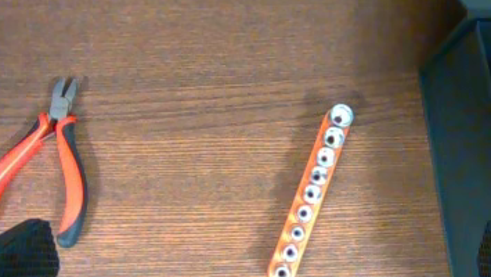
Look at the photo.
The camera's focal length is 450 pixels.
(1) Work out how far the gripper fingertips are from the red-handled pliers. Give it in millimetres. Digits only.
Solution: 247
